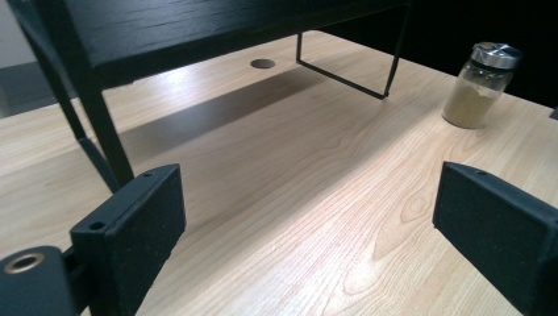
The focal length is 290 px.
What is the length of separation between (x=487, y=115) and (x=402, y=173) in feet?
0.794

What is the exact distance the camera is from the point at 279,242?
0.339 metres

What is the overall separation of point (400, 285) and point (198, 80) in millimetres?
565

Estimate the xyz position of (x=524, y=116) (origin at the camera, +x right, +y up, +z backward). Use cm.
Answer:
(50.7, 8.7, -58.6)

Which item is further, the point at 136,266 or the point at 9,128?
the point at 9,128

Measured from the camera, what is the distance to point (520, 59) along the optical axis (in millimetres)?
472

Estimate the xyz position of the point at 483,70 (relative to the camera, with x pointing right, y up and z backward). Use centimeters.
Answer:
(35.2, 15.1, -48.8)

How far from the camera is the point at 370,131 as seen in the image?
20.79 inches

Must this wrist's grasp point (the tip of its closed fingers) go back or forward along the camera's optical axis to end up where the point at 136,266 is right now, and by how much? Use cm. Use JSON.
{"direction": "back", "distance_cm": 4.5}

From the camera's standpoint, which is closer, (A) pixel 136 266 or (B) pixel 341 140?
(A) pixel 136 266

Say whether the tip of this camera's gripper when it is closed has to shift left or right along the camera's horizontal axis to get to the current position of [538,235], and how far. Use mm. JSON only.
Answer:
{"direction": "right", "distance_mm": 50}

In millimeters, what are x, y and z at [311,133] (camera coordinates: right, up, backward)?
(58, 44, -514)

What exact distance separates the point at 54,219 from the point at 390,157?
19.01 inches

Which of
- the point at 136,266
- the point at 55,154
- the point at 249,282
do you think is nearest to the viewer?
the point at 136,266

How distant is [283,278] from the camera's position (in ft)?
0.999

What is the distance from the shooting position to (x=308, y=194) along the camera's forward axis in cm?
40.2

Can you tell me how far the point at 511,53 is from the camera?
480mm

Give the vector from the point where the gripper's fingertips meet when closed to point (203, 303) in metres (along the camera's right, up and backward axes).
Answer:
(-0.085, -0.136, -0.168)

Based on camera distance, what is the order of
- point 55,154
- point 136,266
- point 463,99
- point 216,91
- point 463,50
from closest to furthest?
1. point 136,266
2. point 55,154
3. point 463,99
4. point 216,91
5. point 463,50

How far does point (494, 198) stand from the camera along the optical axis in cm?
7.6

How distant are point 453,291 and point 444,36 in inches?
41.85

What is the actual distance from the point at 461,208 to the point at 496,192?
1.3 cm

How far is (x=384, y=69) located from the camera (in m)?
0.746

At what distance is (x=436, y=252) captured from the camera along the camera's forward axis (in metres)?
0.334

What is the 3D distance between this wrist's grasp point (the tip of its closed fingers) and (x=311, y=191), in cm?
29.6

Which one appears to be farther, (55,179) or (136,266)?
(55,179)

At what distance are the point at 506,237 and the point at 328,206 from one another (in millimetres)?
317
